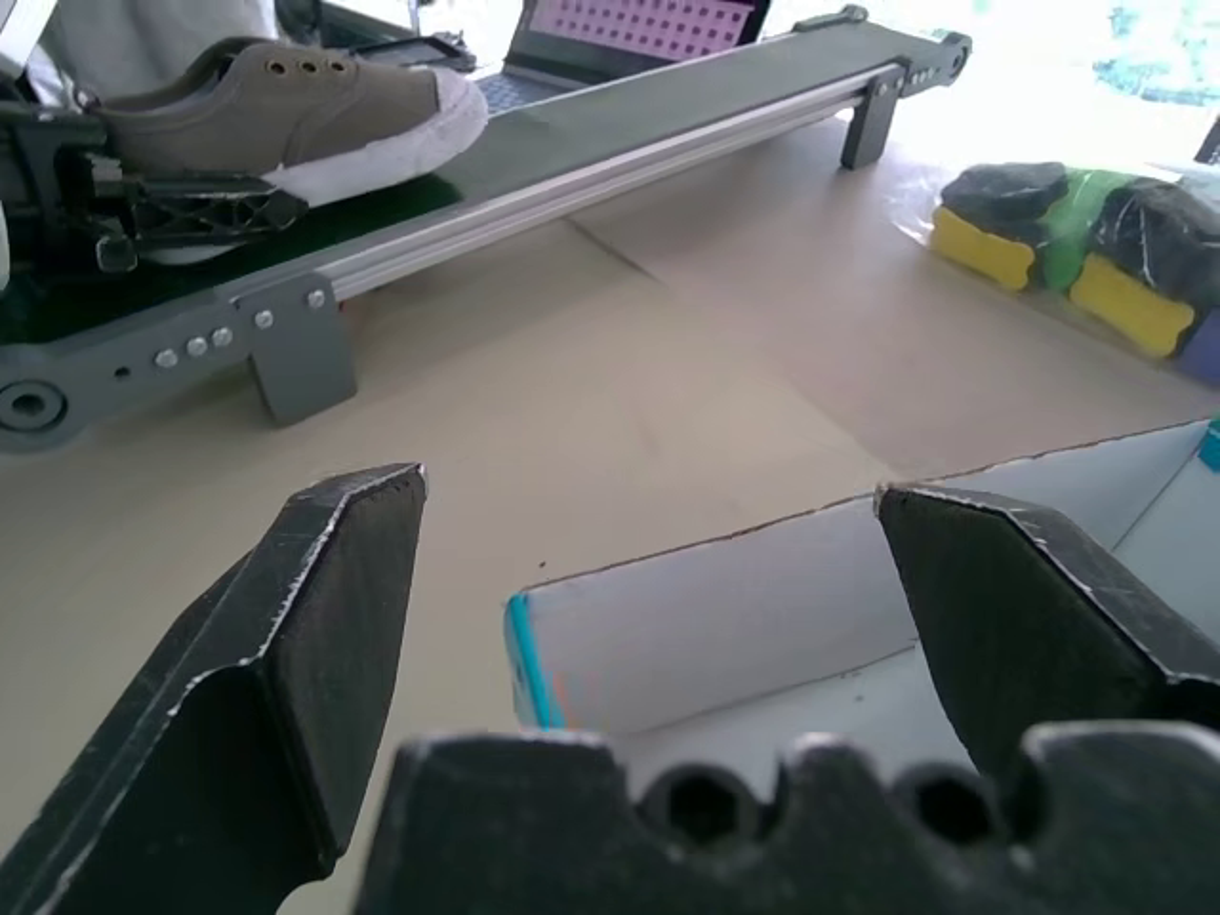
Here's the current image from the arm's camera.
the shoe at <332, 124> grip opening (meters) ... 0.056
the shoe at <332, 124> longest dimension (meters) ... 0.137
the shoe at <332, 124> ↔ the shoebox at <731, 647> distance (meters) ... 0.270
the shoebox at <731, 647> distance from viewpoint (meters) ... 0.212
